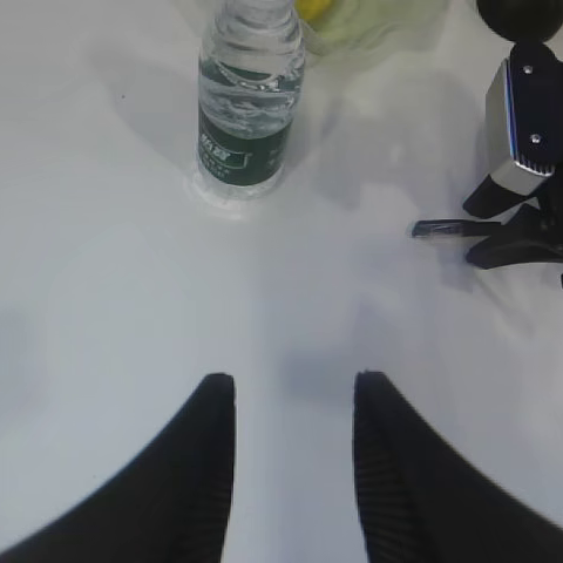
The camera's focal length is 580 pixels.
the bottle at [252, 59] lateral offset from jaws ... 2.0 cm left
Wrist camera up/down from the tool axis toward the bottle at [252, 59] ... up
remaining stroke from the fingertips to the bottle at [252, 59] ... 20.2 cm
